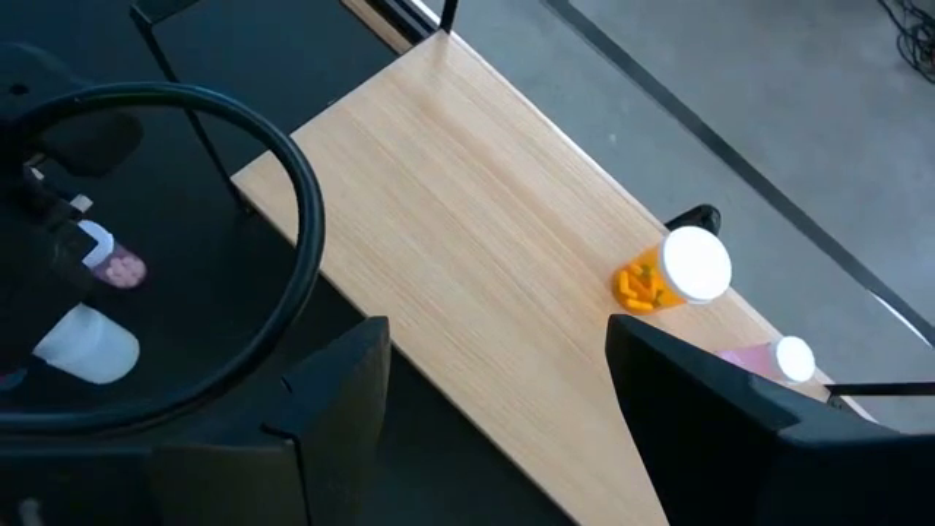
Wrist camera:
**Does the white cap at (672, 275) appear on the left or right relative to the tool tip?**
right

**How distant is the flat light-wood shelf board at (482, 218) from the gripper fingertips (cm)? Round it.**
22

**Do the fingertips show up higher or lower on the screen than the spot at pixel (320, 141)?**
lower

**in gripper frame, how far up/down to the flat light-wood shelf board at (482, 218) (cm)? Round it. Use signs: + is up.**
-3

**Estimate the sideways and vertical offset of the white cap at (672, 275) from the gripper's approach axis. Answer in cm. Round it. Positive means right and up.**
[11, -5]

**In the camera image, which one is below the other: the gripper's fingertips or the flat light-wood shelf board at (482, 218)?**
the gripper's fingertips

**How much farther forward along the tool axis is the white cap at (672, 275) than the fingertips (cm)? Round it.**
15

